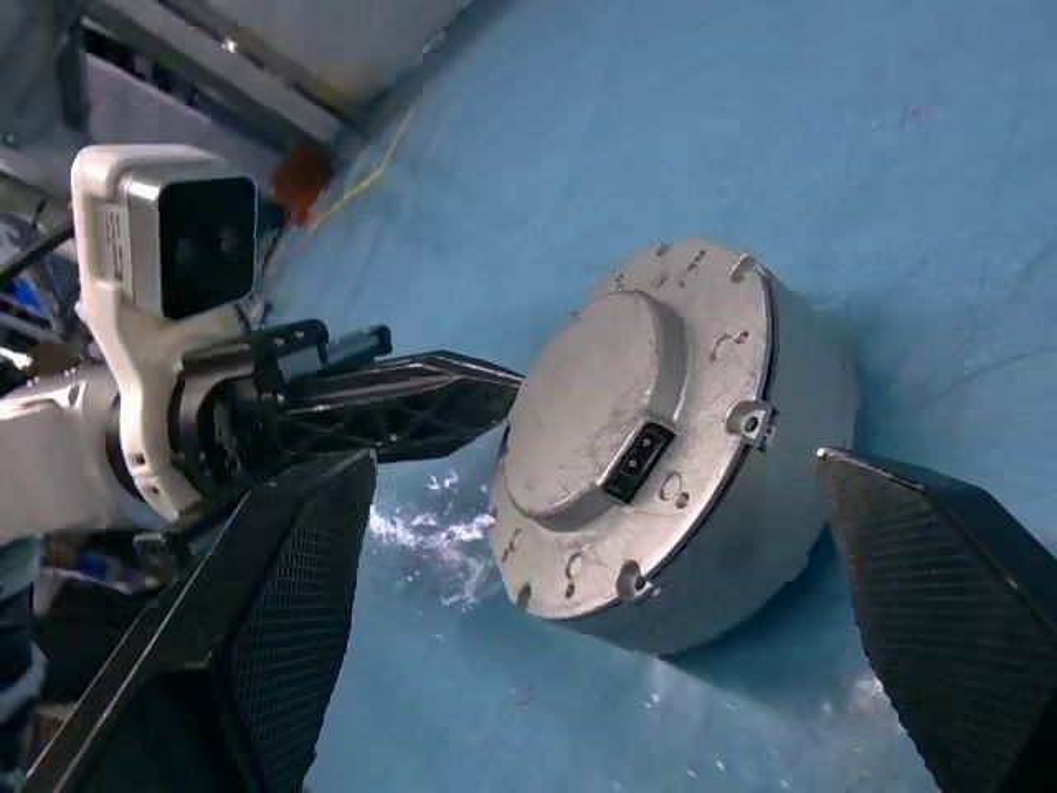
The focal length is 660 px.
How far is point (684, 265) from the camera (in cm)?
15.2
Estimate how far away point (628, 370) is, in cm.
13.7
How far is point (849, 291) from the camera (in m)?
0.16
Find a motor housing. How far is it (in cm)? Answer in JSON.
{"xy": [777, 494], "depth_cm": 11.9}
